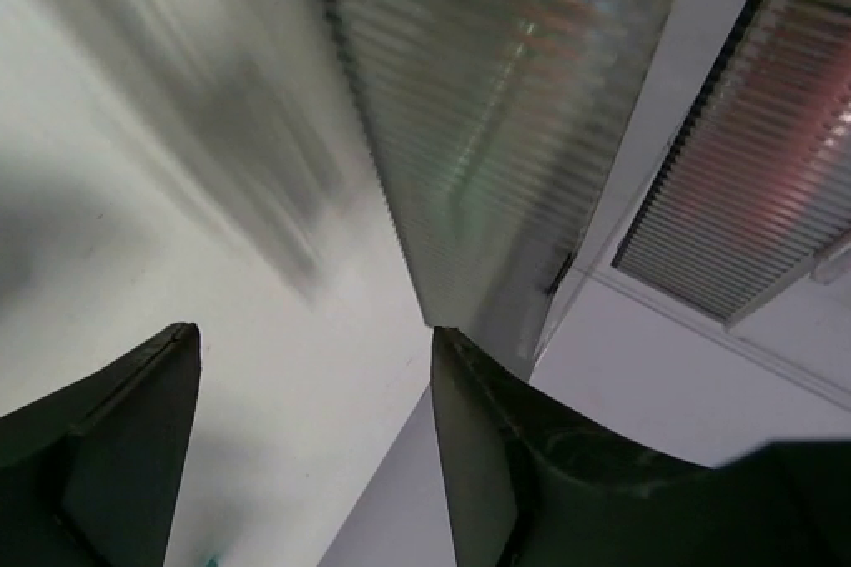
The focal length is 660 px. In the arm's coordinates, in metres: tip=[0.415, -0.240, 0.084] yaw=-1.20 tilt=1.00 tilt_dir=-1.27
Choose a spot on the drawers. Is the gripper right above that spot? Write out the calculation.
Drawers: pixel (482, 77)
Going straight down, the gripper lands at: (108, 221)
Error right in the image ≈ 0.018 m
Error up in the image ≈ 0.070 m
Image right, in the arm's axes = (cos(yaw), sin(yaw)) = (cos(-1.20), sin(-1.20)) = (0.362, -0.932)
Image up, in the arm's axes = (-sin(yaw), cos(yaw)) = (0.932, 0.362)
Move = error right · image right + error up · image up = 0.018 · (0.362, -0.932) + 0.070 · (0.932, 0.362) = (0.072, 0.009) m
Target = tip + move = (0.415, -0.240) + (0.072, 0.009) = (0.487, -0.231) m
Length of the move = √(0.072² + 0.009²) = 0.073 m
Lined up (within 0.02 m)? 0.073 ≥ 0.02, so no
